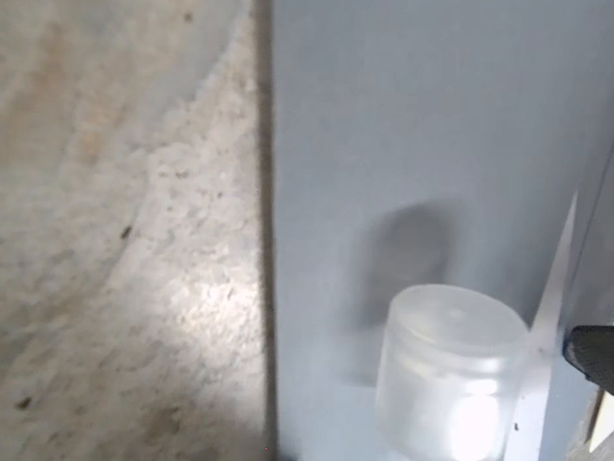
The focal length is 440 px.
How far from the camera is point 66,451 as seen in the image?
64 mm

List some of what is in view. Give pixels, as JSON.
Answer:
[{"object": "clear plastic cap", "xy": [445, 378]}]

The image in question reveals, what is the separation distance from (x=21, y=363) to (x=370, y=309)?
62 mm

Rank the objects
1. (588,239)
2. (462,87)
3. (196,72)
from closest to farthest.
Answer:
(196,72) < (462,87) < (588,239)

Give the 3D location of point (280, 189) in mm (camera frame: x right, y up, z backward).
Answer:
(-5, 6, -71)

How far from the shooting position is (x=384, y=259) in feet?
0.291

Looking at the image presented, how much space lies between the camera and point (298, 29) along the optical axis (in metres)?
0.063

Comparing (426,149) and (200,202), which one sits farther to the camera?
(426,149)

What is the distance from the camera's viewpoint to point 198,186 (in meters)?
0.063

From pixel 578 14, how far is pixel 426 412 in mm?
80

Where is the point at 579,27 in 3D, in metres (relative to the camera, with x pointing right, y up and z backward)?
(0.055, 0.039, -0.096)

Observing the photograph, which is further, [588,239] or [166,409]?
[588,239]

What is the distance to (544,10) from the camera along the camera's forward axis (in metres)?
0.089

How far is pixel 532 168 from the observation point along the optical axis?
103 millimetres

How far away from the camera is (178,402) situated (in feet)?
0.241

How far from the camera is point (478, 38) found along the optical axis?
82 mm

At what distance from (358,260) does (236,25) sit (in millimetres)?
45

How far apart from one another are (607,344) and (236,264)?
13.0 centimetres
